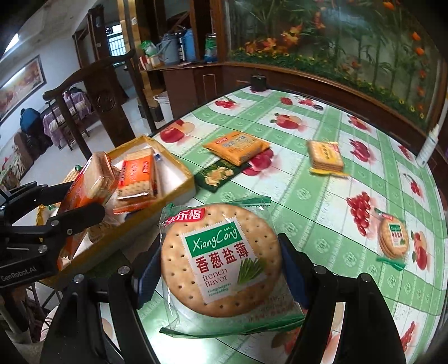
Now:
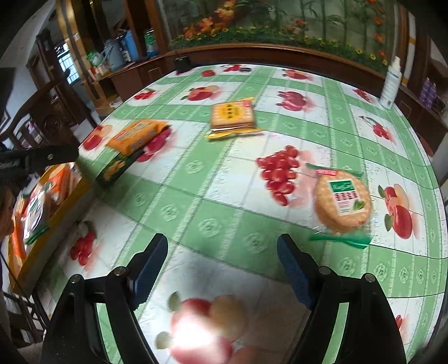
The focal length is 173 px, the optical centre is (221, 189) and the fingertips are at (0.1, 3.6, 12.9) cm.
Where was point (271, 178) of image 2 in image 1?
[356, 215]
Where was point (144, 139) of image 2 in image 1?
[252, 154]
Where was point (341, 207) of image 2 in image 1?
[394, 241]
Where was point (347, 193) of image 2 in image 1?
[397, 233]
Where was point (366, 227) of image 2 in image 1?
[404, 256]
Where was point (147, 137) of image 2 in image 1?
[254, 153]
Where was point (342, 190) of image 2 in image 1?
[395, 230]
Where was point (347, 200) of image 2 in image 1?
[397, 237]
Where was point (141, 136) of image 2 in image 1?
[250, 150]
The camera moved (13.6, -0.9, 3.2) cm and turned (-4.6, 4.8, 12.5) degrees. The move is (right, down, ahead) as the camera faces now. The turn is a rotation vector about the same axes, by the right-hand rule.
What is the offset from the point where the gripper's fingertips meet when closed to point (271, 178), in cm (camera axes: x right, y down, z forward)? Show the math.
In image 1: (356, 215)
Lens distortion: too large to triangulate
Depth: about 19.2 cm
Right of the camera = (x - centre x) * depth / focal length = (271 - 221) * 19.2 / 173 = 5.5 cm
Down from the camera = (y - centre y) * depth / focal length = (178 - 189) * 19.2 / 173 = -1.2 cm
Offset = (right, down, depth) - fingertips = (5.5, -1.2, 19.2) - (0.1, 3.6, 12.9) = (5.4, -4.8, 6.3) cm
If I closed now, would that point be between the fingertips? no
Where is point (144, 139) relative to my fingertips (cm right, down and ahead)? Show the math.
In image 1: (252, 154)
Lens distortion: too large to triangulate
Depth: about 25.3 cm
Right of the camera: about -12.6 cm
Down from the camera: about -8.2 cm
Offset = (right, down, depth) - fingertips = (-12.6, -8.2, 25.3) - (0.1, 3.6, 12.9) = (-12.7, -11.8, 12.4) cm
If I closed now, would that point be between the fingertips? no
